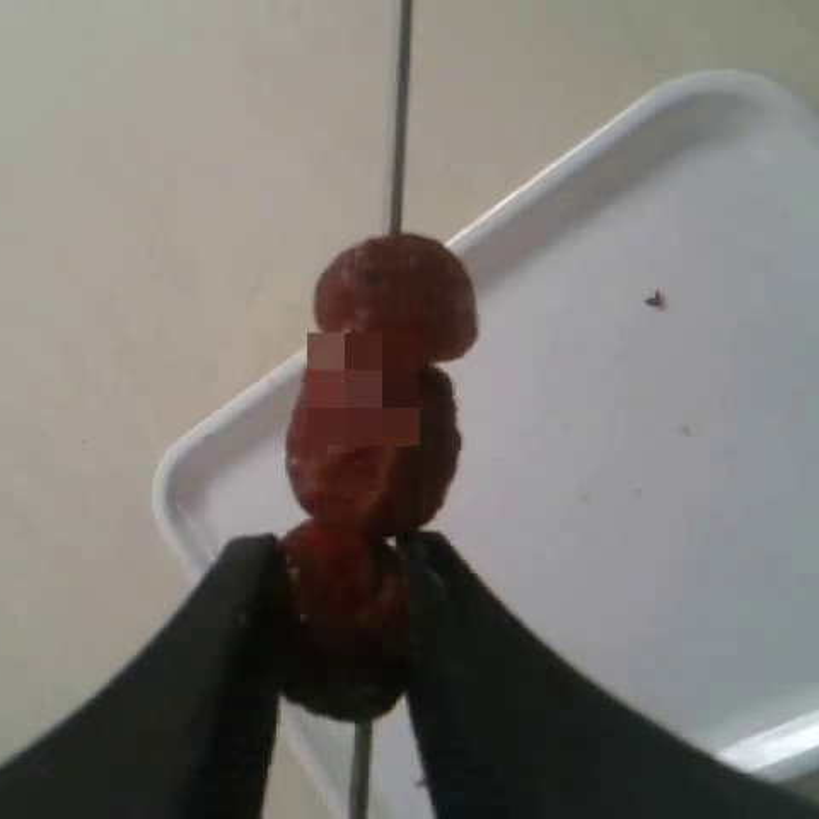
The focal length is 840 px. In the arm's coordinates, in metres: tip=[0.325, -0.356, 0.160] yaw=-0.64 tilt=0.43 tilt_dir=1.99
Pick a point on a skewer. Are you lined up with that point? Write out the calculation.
Skewer: pixel (400, 101)
Going straight down, the gripper lands at: (336, 595)
Gap right in the image ≈ -0.044 m (as if seen from straight overhead; perspective puts the point's pixel right of the landing spot)
Gap up in the image ≈ 0.096 m
Image right, in the arm's axes = (cos(yaw), sin(yaw)) = (cos(-0.64), sin(-0.64)) = (0.802, -0.597)
Image up, in the arm's axes = (-sin(yaw), cos(yaw)) = (0.597, 0.802)
Move = gap right × image right + gap up × image up = -0.044 × (0.802, -0.597) + 0.096 × (0.597, 0.802) = (0.022, 0.103) m
New position = tip + move = (0.325, -0.356) + (0.022, 0.103) = (0.347, -0.253) m
Length of the move = √(0.022² + 0.103²) = 0.105 m
Lined up (within 0.02 m)? 0.105 ≥ 0.02, so no
